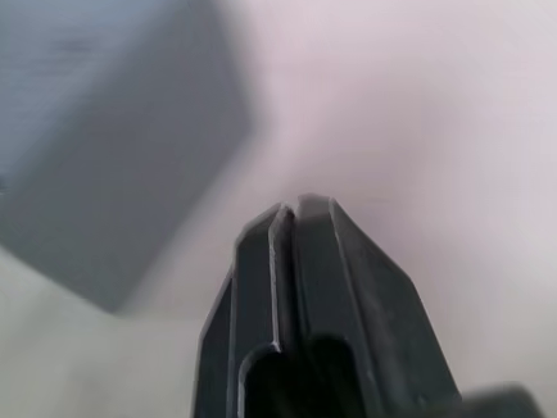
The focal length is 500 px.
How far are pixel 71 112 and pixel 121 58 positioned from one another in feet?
0.043

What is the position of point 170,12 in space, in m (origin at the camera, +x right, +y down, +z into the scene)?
(-0.020, -0.036, 0.090)

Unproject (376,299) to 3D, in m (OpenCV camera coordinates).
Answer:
(0.013, 0.012, 0.066)

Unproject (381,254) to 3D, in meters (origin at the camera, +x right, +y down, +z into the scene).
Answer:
(0.015, 0.007, 0.076)

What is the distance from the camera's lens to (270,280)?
7.1 centimetres

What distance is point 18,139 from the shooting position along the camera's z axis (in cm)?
7.9

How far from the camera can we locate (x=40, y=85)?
84 millimetres

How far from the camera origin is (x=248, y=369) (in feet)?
0.205

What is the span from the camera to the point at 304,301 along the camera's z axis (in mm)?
68

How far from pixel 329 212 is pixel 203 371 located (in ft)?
0.103

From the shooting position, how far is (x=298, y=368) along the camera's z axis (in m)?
0.065

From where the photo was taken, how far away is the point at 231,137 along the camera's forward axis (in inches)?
4.75

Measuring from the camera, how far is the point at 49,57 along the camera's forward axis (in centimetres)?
8.6

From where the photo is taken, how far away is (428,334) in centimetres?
6.5
